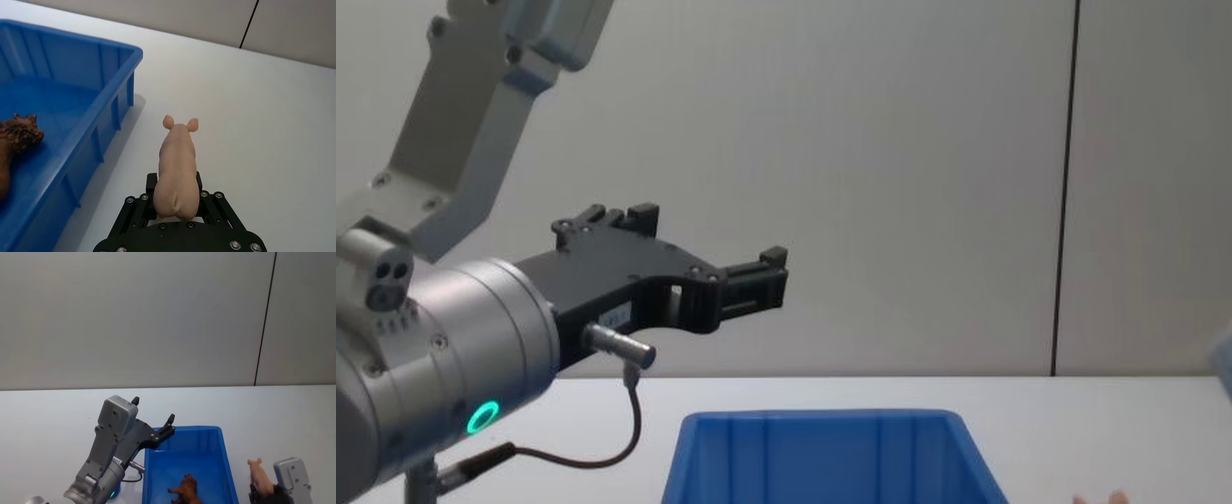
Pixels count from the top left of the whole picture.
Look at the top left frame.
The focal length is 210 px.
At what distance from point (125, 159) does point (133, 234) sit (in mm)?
113

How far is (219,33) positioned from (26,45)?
1.233ft

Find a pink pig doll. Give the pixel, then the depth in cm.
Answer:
(176, 157), 14.7 cm

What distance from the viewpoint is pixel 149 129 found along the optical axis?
251mm

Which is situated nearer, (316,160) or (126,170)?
(126,170)

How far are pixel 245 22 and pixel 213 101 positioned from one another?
0.243 metres

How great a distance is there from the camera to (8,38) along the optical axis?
0.251 meters

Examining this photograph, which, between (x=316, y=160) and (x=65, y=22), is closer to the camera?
(x=316, y=160)

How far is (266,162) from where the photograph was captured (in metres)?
0.240

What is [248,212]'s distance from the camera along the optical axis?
0.192 meters

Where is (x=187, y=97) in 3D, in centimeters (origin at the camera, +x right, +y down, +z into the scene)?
(3.0, -4.3, 31.1)

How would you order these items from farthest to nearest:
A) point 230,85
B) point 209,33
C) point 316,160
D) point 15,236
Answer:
point 209,33 → point 230,85 → point 316,160 → point 15,236

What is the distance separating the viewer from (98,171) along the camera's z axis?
7.89 inches

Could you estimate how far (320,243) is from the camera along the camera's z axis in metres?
0.180

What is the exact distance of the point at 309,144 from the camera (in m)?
0.270

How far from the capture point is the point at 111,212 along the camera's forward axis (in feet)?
0.574

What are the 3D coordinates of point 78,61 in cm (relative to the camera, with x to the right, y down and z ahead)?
(-11.3, -8.3, 26.1)

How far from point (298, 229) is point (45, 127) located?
276 millimetres
